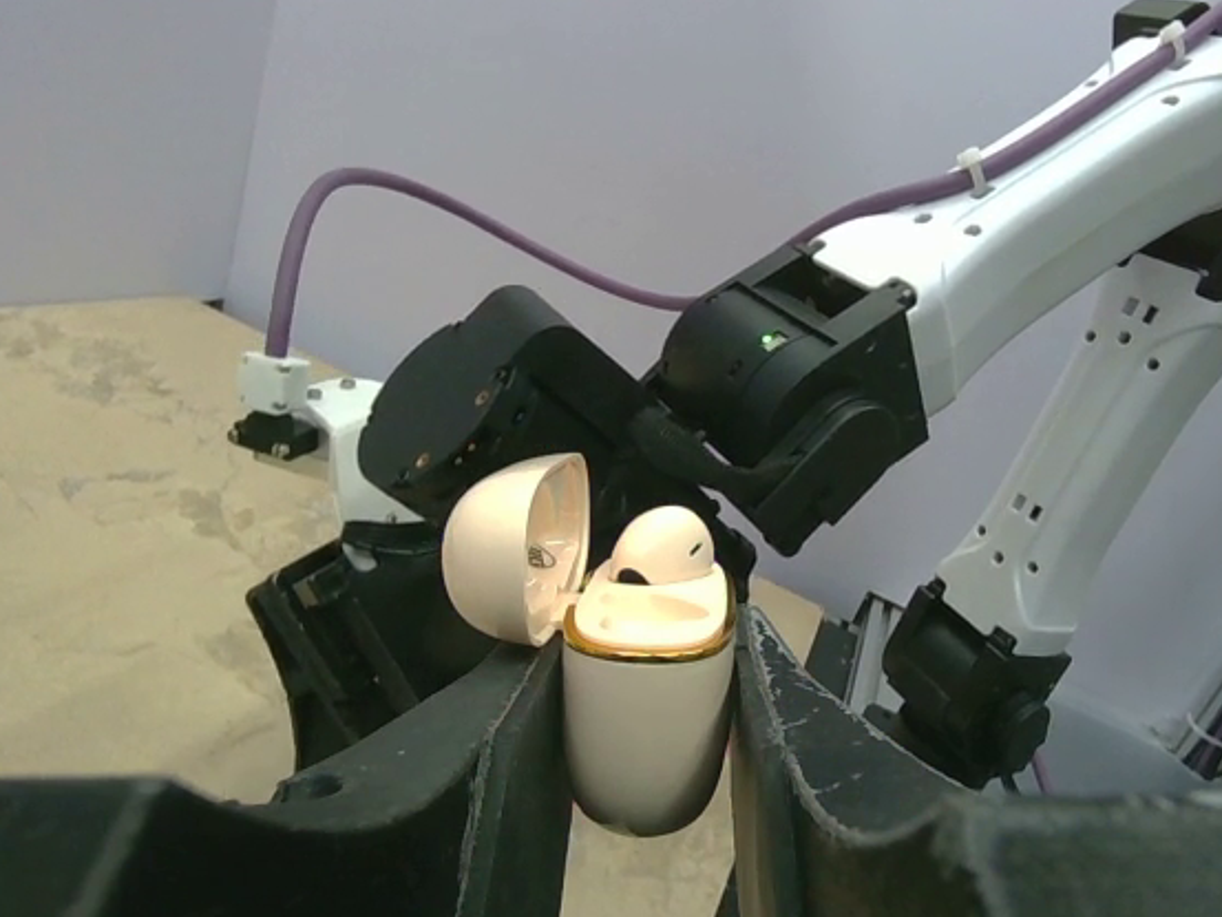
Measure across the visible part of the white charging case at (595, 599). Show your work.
Physical size ~ 4.8 cm
Opposite edges: (512, 466), (713, 786)
Apparent size = sqrt((713 - 512)**2 + (786 - 466)**2) = 378 px
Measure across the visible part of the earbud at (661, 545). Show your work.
Physical size ~ 1.5 cm
Opposite edges: (615, 545), (712, 545)
Apparent size = 712 - 615 = 97 px
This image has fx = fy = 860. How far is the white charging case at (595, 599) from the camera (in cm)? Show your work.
Depth = focal length * physical size / apparent size = 860 * 4.8 / 378 = 10.9 cm
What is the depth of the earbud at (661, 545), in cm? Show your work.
Depth = focal length * physical size / apparent size = 860 * 1.5 / 97 = 13.3 cm
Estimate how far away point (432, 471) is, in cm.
21.6
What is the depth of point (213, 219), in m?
0.85
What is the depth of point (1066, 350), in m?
0.69
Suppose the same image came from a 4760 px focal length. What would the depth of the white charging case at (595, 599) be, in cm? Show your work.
Depth = focal length * physical size / apparent size = 4760 * 4.8 / 378 = 60.4 cm
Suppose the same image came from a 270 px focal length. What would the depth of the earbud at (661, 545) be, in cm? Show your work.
Depth = focal length * physical size / apparent size = 270 * 1.5 / 97 = 4.2 cm
